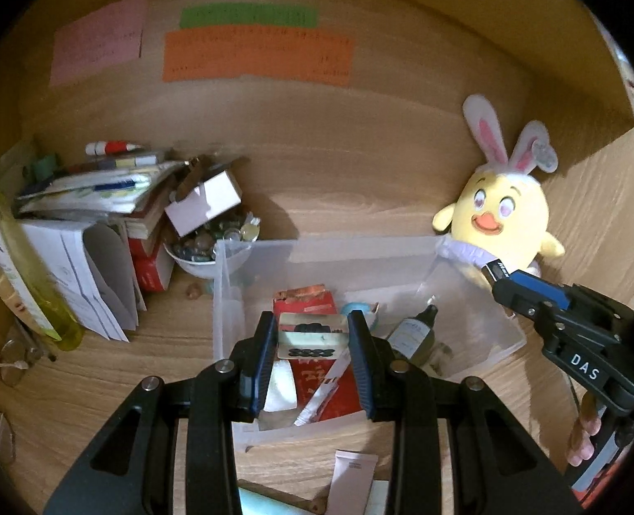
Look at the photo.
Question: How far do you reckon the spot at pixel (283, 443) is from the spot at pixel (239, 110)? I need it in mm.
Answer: 319 mm

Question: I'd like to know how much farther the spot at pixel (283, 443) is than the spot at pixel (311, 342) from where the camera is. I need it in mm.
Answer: 48 mm

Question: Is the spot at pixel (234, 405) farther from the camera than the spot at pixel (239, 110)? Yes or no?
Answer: no

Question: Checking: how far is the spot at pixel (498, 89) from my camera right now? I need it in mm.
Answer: 244 mm

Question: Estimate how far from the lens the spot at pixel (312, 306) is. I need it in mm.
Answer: 228 mm

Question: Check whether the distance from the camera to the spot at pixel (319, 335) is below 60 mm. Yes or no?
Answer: no

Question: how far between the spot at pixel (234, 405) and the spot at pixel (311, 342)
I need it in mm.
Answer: 51 mm

